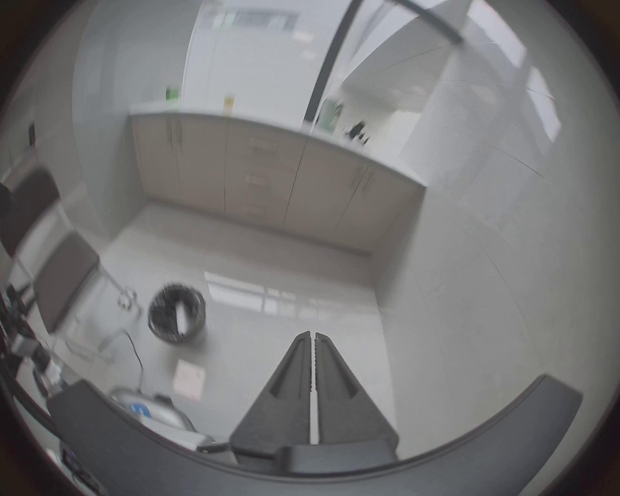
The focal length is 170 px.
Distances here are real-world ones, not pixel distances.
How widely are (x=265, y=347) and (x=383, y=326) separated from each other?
2.526ft

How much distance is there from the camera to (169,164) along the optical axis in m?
0.860

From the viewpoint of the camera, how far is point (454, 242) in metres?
0.650

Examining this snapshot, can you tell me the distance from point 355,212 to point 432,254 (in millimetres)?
548

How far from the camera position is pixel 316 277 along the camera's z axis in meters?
1.174

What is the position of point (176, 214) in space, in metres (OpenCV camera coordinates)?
(-1.094, -0.274, 1.140)

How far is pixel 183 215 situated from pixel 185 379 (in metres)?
1.173

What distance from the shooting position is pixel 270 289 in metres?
1.008

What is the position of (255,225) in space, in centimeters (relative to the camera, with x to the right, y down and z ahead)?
(-43.9, -18.7, 132.1)

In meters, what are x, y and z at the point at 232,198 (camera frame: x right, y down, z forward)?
(-0.532, -0.340, 1.068)

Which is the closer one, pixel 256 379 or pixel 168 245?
pixel 256 379

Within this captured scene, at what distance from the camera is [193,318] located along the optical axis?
0.562 metres

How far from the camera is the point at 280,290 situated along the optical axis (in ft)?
3.359

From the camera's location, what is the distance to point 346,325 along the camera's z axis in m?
0.984

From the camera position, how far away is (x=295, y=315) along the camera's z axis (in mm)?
945

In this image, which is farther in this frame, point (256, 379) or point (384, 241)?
point (384, 241)

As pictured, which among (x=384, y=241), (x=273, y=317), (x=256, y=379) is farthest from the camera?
(x=384, y=241)

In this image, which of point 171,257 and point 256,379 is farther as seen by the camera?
point 171,257

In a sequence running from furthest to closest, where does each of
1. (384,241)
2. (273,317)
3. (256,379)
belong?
(384,241), (273,317), (256,379)

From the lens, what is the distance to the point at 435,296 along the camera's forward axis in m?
0.698

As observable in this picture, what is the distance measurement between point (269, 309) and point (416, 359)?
85.5 cm

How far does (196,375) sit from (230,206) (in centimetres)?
104.3

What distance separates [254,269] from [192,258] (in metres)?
0.425
